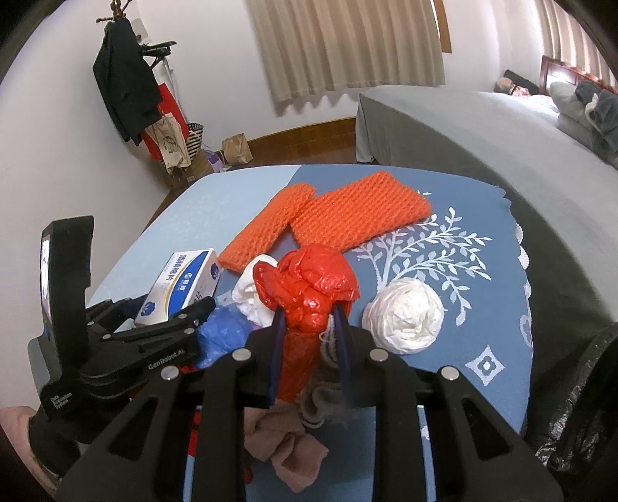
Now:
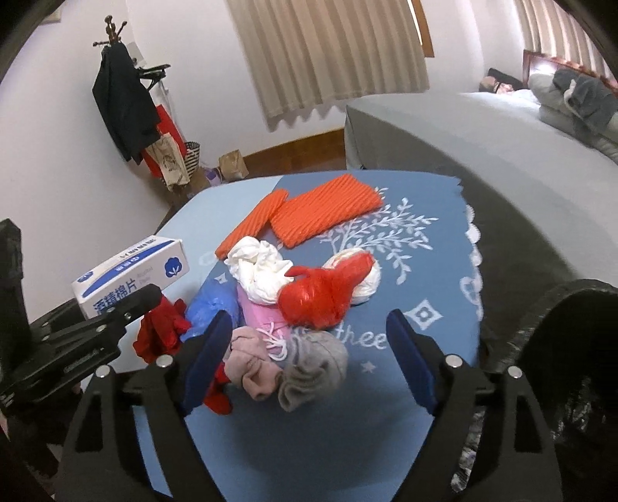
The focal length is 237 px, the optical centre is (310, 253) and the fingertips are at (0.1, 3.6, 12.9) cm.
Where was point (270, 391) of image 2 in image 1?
[314, 481]
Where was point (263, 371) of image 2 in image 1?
[300, 452]
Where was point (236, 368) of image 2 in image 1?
[264, 449]
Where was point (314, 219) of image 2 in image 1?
[351, 228]
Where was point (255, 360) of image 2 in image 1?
[287, 439]
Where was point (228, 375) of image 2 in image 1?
[253, 454]
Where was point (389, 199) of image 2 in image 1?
[434, 207]
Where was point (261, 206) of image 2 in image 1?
[278, 202]
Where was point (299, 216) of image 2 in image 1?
[331, 222]
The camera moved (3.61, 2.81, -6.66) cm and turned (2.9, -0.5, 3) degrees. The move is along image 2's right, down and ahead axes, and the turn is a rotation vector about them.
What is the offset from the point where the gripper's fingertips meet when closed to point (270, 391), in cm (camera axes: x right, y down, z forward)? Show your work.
Match in image 1: (314, 481)
Lens distortion: too large to triangulate
Depth by eye ≈ 14.2 cm
Right of the camera ≈ -2.8 cm
Down from the camera ≈ 9.5 cm
From the fingertips = (right, down, depth) − fingertips = (-2.8, 9.5, 14.2) − (0.1, 3.6, 12.9) = (-2.9, 5.9, 1.3) cm
Between the fingers? no
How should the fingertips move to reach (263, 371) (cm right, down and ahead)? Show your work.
Match in image 1: (300, 452)
Lens distortion: too large to triangulate
Depth by eye ≈ 15.9 cm
Right of the camera ≈ -3.5 cm
Down from the camera ≈ 8.9 cm
From the fingertips = (right, down, depth) − fingertips = (-3.5, 8.9, 15.9) − (0.1, 3.6, 12.9) = (-3.6, 5.3, 3.0) cm
Between the fingers? no
